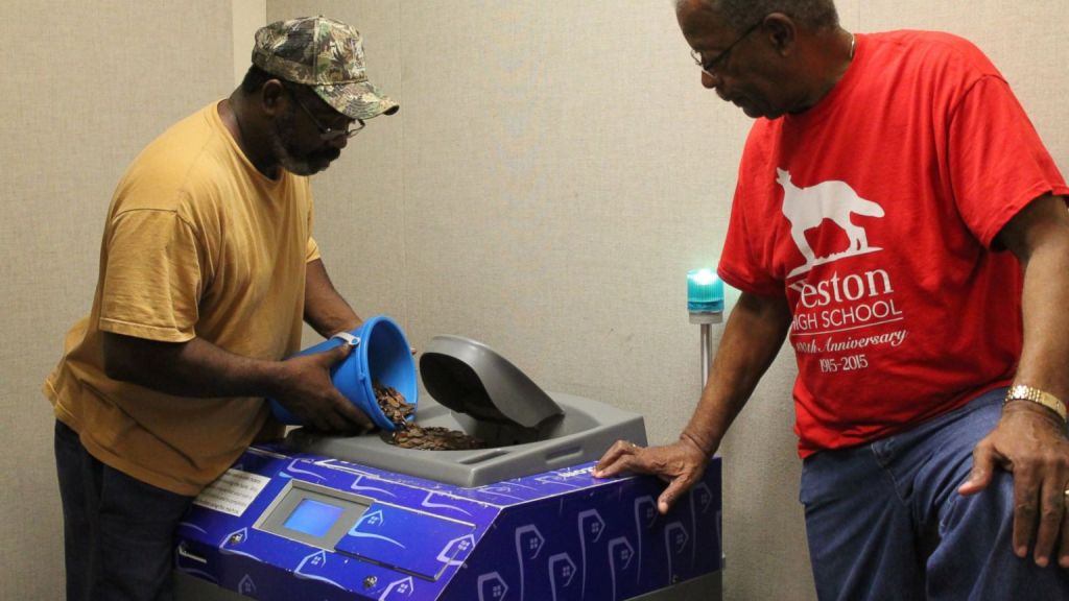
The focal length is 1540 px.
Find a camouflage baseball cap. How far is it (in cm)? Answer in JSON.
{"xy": [322, 63], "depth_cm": 276.4}
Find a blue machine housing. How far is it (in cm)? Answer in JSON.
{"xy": [453, 534], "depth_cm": 233.3}
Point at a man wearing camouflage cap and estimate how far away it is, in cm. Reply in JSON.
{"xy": [207, 308], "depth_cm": 269.3}
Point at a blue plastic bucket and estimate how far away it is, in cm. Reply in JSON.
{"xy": [366, 368], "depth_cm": 271.3}
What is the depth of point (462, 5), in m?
3.50
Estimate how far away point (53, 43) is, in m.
3.41
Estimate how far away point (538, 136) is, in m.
3.36
